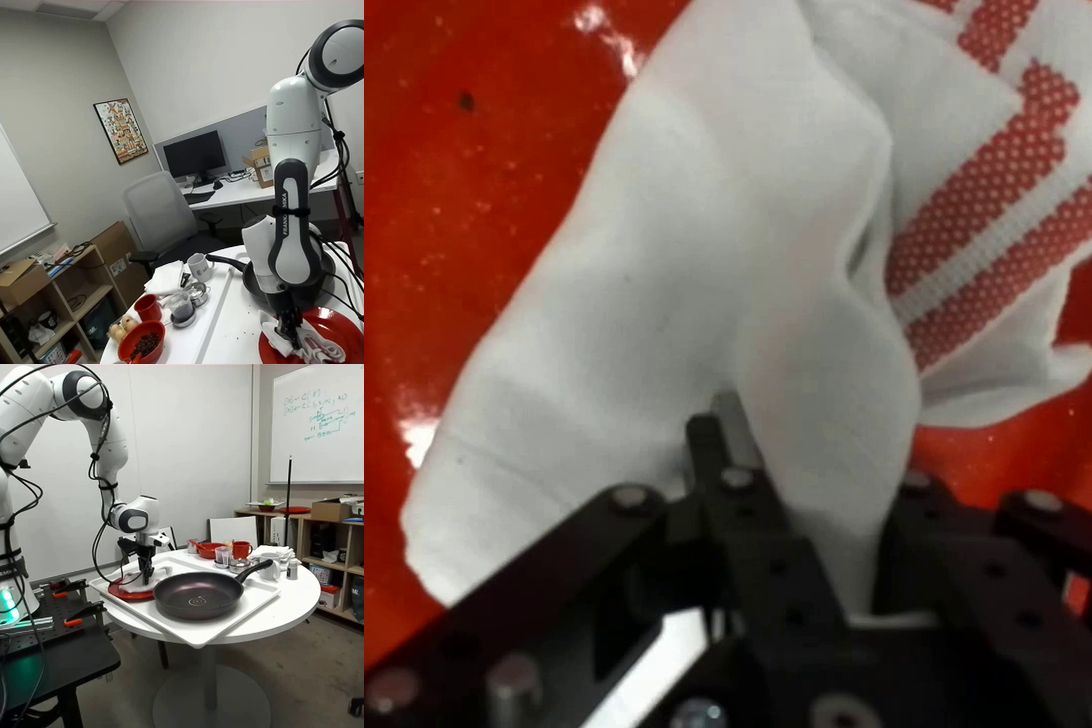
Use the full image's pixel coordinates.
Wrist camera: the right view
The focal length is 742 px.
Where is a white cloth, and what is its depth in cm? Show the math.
Location: (691, 274)
Edge pixels: (580, 189), (984, 426)
Size in the image = √((984 - 580)² + (426 - 189)²) = 468 px
Physical size ≈ 10.2 cm
Depth = focal length × physical size / size in the image = 742 × 10.2 / 468 = 16.2 cm
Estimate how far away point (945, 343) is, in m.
0.147
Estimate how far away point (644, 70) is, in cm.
14.7
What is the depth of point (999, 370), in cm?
15.7
